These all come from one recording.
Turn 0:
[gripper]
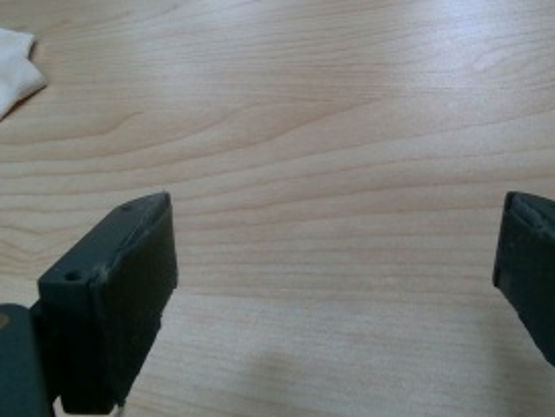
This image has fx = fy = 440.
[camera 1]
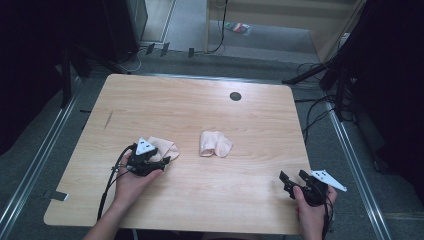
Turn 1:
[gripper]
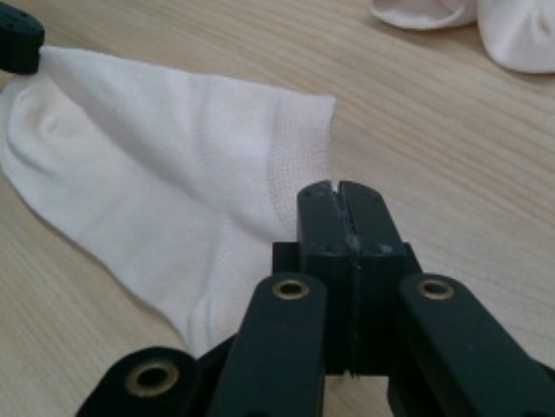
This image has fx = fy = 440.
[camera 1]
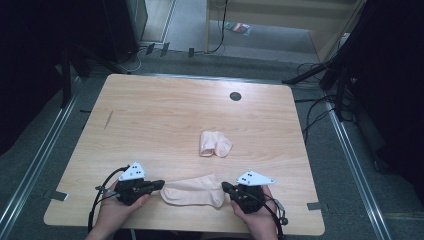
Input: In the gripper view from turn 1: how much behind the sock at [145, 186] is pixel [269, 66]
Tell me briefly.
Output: It's 35 millimetres deeper.
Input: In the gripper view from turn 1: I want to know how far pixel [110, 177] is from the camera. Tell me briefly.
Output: Depth: 183 millimetres.
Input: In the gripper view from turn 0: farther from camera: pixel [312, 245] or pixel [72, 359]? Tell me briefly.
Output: That would be pixel [312, 245].
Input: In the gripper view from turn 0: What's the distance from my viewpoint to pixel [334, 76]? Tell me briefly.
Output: It's 184 millimetres away.
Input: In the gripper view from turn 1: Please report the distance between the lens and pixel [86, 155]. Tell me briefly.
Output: It's about 193 millimetres away.
